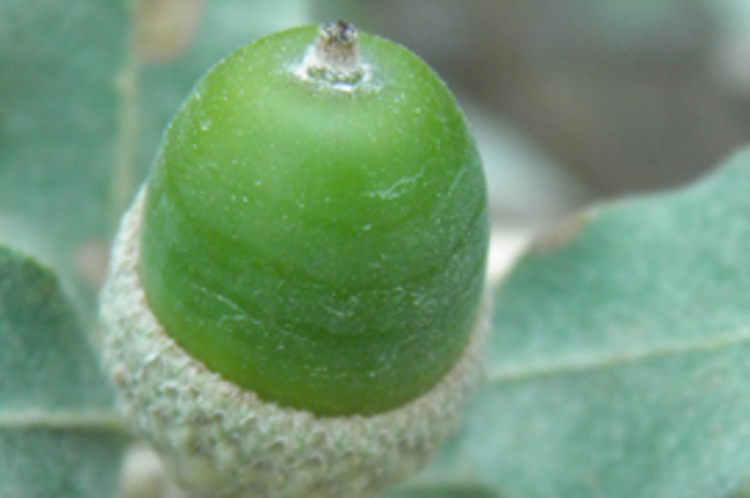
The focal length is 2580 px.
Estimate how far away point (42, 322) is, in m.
0.107
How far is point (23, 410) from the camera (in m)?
0.106
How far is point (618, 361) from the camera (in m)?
0.110
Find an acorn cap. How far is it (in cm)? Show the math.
Position in the image: (255, 427)
Edges: (106, 361), (422, 468)
Size in pixels = sqrt((422 - 106)**2 + (468 - 361)**2) = 334 px
Actual size ~ 1.3 cm
Depth = focal length * actual size / size in pixels = 2580 * 1.3 / 334 = 10.0 cm
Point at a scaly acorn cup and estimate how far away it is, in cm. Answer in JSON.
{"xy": [300, 294], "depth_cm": 9.3}
